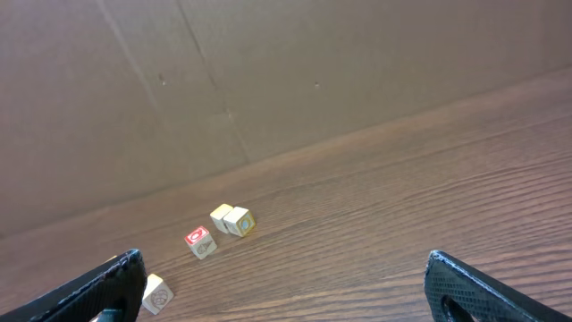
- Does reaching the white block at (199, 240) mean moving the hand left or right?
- Left.
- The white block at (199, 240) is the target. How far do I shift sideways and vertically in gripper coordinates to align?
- 11.9 cm to the left; 20.1 cm down.
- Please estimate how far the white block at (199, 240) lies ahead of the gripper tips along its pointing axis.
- Approximately 25.1 cm.
